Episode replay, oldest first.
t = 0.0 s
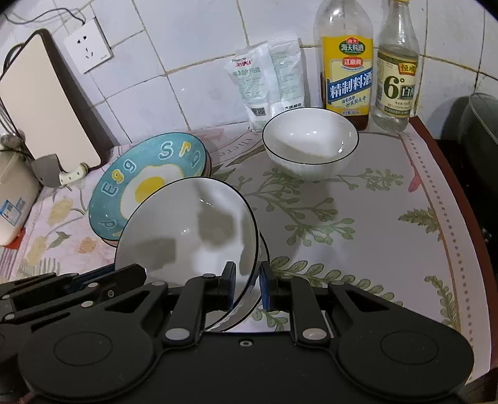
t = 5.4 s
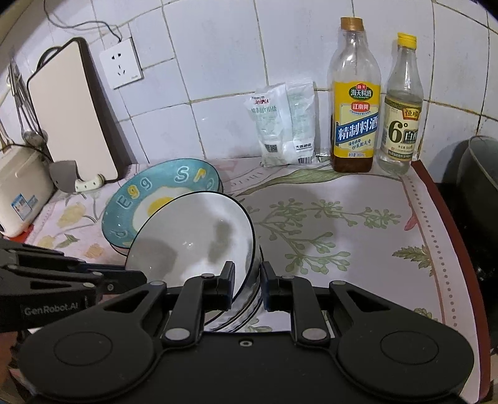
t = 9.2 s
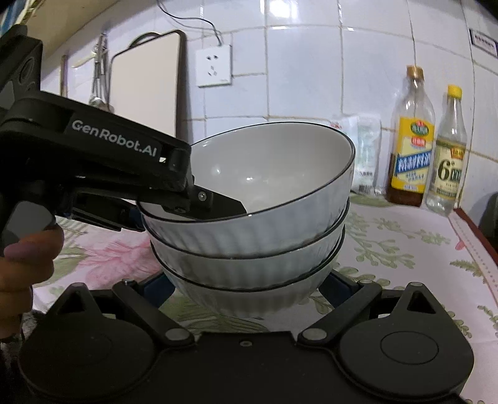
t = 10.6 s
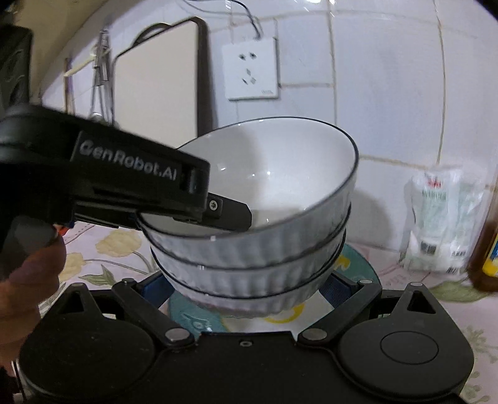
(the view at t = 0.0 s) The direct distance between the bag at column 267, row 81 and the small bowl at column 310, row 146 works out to 11.8 cm.
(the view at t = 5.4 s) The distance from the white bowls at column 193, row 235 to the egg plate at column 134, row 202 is 23.3 cm.
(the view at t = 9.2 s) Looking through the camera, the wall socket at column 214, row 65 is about 42.6 cm away.
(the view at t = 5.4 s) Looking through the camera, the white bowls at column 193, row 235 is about 19.6 cm away.
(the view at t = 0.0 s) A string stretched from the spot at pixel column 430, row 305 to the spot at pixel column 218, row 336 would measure 23.7 cm.
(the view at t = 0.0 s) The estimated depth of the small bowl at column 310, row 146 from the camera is 30.5 cm.
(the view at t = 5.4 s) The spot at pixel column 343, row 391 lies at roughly 3.6 cm from the camera.
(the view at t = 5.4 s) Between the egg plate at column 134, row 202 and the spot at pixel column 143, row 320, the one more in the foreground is the spot at pixel column 143, row 320.
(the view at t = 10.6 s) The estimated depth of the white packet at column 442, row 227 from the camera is 21.0 cm.
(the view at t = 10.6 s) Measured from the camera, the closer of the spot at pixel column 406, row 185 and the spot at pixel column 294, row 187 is the spot at pixel column 294, row 187.
